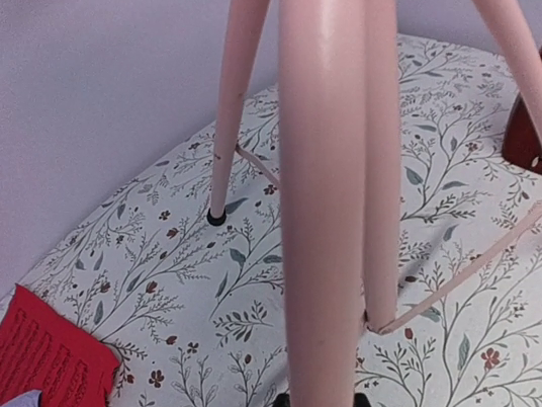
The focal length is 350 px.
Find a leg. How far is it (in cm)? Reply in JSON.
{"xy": [322, 91], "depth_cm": 4.5}
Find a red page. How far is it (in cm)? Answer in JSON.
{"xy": [51, 356], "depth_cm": 29.5}
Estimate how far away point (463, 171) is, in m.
0.349
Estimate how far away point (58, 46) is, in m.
0.318
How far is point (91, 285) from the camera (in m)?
0.356
